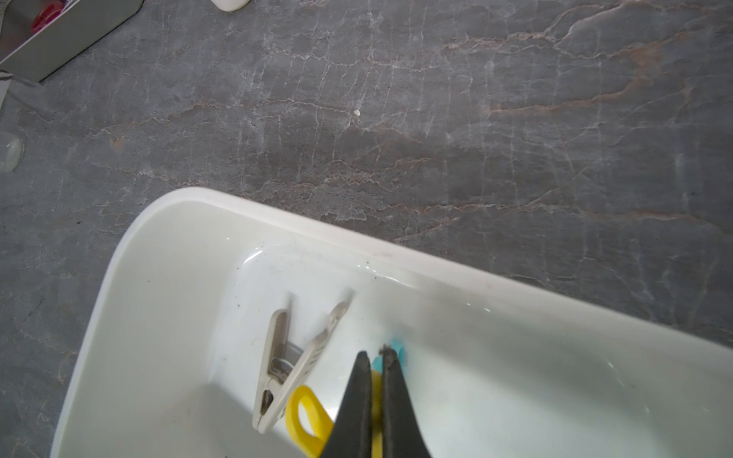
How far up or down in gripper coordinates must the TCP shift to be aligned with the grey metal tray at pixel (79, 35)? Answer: 13.0 centimetres up
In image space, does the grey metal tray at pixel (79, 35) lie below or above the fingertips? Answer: above
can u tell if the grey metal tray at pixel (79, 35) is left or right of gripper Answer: left
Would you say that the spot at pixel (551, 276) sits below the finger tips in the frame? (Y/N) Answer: N
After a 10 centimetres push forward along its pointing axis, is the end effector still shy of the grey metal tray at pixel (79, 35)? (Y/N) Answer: Y
